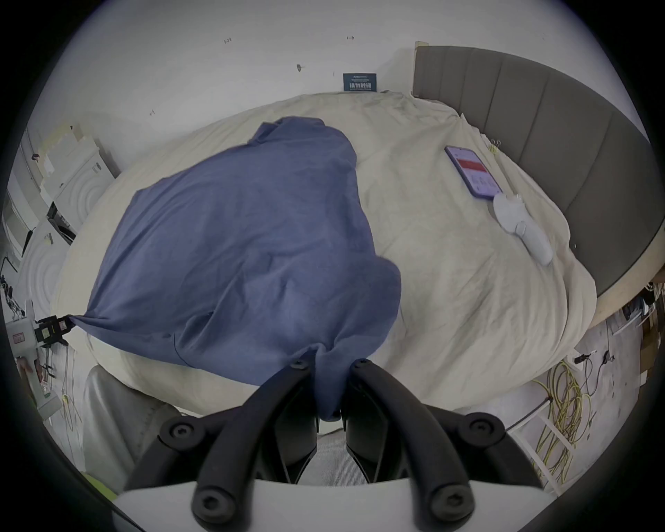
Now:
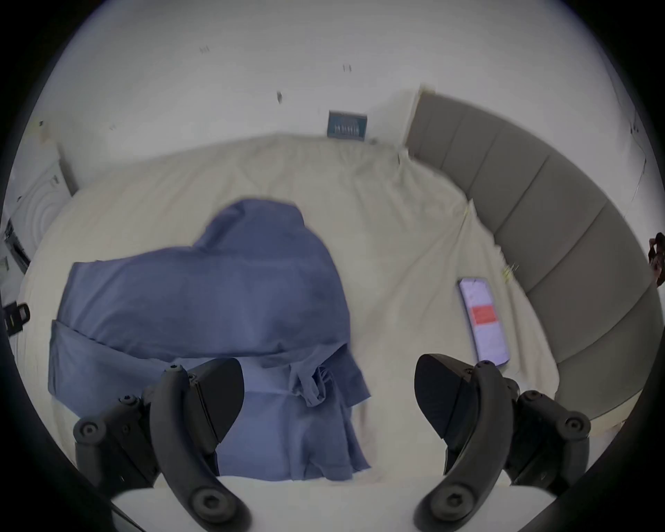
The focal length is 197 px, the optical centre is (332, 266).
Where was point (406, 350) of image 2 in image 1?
[399, 170]
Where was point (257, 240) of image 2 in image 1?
[293, 132]
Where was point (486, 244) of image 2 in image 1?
[473, 134]
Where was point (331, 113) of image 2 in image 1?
[345, 75]
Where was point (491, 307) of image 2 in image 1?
[479, 164]
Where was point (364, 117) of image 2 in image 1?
[373, 74]
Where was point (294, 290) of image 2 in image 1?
[318, 147]
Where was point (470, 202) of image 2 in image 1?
[461, 115]
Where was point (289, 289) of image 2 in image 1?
[315, 147]
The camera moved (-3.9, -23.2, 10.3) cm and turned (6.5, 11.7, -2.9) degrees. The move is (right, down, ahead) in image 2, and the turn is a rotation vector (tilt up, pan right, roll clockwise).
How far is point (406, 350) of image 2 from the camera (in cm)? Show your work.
In image 1: (399, 170)
Lens distortion: too large to triangulate
Estimated depth ≈ 22.9 cm
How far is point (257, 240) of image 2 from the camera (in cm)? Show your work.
In image 1: (293, 132)
Lens distortion: too large to triangulate
Estimated depth ≈ 28.6 cm
